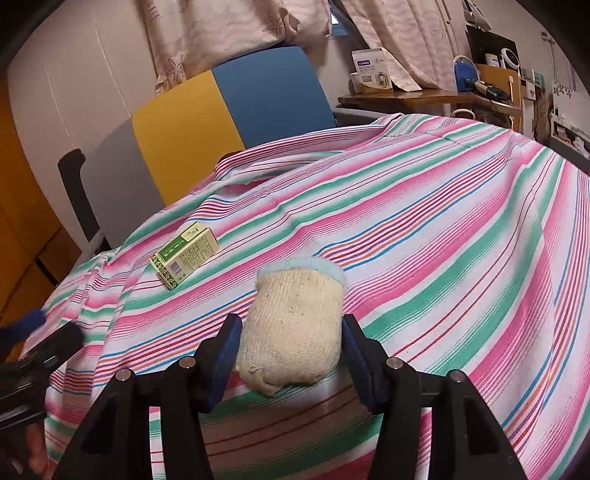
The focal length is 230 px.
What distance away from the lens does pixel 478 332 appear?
0.093 metres

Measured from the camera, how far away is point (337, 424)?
0.090 m

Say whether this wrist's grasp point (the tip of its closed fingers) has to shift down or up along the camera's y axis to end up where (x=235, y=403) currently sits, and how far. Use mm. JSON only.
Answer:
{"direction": "down", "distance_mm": 50}

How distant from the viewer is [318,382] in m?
0.110

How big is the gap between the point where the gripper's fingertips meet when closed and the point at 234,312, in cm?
5.8

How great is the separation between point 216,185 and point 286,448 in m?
0.303

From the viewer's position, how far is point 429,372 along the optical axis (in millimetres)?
92

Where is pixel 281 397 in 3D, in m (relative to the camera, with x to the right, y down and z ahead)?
(-0.005, 0.078, 0.109)

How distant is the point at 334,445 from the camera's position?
0.266ft

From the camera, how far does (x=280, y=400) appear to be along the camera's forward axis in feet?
0.353

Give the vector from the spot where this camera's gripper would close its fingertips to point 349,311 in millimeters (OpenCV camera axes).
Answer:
(37, -3, 9)

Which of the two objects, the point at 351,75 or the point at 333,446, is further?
the point at 351,75

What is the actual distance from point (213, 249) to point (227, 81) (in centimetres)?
77.6

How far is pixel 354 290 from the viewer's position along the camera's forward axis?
14.9cm

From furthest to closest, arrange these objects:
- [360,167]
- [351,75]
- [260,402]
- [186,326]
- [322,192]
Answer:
1. [351,75]
2. [360,167]
3. [322,192]
4. [186,326]
5. [260,402]

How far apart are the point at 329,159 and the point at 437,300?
0.284 m

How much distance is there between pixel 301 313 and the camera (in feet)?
0.355

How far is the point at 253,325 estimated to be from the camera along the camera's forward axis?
109 mm

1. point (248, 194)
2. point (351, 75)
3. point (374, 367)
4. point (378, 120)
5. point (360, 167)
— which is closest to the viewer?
point (374, 367)

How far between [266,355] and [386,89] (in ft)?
3.711

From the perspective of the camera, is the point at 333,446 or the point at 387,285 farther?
the point at 387,285

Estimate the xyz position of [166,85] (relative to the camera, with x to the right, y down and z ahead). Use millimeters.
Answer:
(-565, -784, 691)

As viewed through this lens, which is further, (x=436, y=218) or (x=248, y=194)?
(x=248, y=194)

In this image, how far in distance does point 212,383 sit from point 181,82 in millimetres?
1120

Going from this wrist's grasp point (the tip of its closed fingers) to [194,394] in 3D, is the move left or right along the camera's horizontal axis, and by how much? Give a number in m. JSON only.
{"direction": "left", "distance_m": 0.034}

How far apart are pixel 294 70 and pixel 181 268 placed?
0.861 m

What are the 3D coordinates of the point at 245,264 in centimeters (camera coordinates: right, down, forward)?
(-4.1, 0.6, 20.6)
